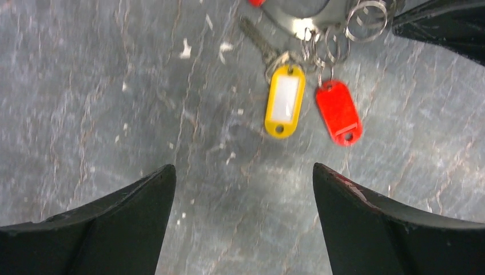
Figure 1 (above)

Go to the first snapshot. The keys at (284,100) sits 6.4 inches from the camera.
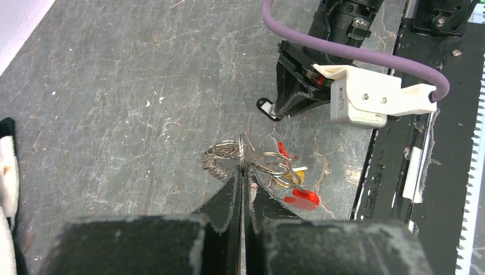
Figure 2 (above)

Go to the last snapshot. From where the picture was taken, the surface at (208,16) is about 18.1 inches away.
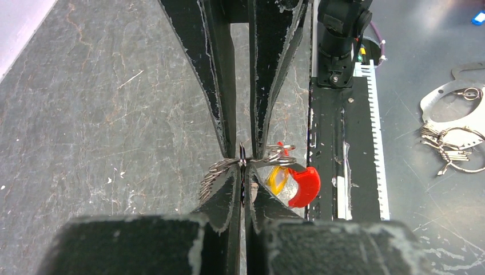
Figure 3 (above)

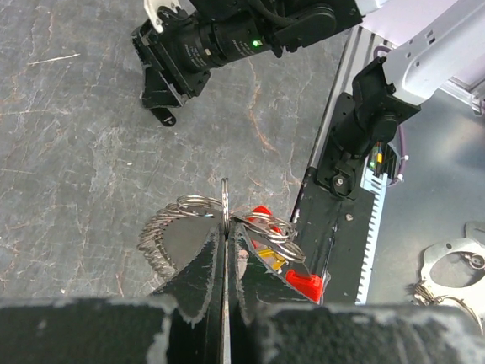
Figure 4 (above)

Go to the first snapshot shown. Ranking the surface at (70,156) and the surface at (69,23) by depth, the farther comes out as the surface at (70,156).
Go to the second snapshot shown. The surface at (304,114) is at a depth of 14.4 inches.
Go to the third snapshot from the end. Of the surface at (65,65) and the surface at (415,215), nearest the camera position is the surface at (415,215).
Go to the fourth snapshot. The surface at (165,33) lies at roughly 15.3 inches from the camera.
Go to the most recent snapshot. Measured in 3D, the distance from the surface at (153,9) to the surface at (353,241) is 15.3 inches.
